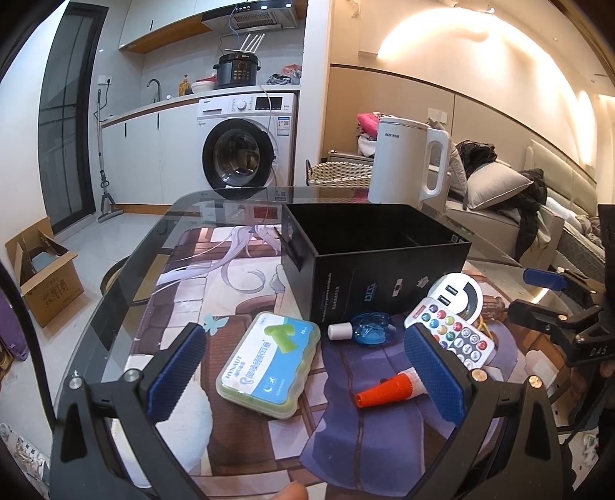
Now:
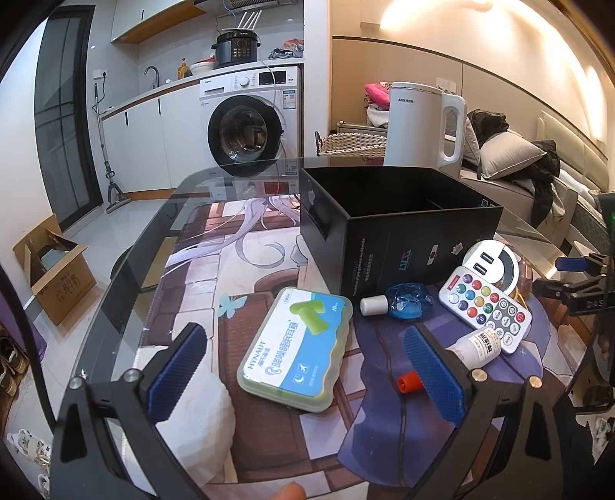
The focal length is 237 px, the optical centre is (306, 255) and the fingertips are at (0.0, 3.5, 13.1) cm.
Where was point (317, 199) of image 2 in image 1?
[295, 234]
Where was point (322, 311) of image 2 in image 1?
[292, 334]
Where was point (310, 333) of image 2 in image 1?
[280, 351]
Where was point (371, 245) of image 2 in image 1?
[337, 279]
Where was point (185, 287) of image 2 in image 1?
[173, 305]
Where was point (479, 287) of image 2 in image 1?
[443, 316]
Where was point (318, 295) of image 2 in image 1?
[290, 320]
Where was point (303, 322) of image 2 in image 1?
[274, 342]
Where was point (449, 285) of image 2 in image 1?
[414, 314]
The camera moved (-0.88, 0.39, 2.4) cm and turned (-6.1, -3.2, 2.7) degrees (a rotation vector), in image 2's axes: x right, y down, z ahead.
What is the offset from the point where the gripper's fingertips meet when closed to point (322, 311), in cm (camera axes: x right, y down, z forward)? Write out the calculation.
In image 1: (292, 334)
Lens distortion: too large to triangulate
Depth ≈ 14.9 cm
Right of the camera = (x - centre x) · depth / focal length = (322 - 306) · 14.9 / 237 = 1.0 cm
Down from the camera = (y - centre y) · depth / focal length = (311 - 255) · 14.9 / 237 = 3.5 cm
Offset = (right, down, depth) - fingertips = (1.0, 3.5, 14.9) - (0.0, 3.5, 13.1) = (1.0, 0.0, 1.8) cm
Would closing now pinch that exact spot? no
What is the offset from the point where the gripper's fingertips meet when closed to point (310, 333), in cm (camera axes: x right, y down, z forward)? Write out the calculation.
In image 1: (280, 351)
Lens distortion: too large to triangulate
Depth ≈ 13.6 cm
Right of the camera = (x - centre x) · depth / focal length = (310 - 306) · 13.6 / 237 = 0.2 cm
Down from the camera = (y - centre y) · depth / focal length = (333 - 255) · 13.6 / 237 = 4.5 cm
Offset = (right, down, depth) - fingertips = (0.2, 4.5, 13.6) - (0.0, 3.5, 13.1) = (0.2, 1.0, 0.5) cm
Would closing now pinch that exact spot? maybe
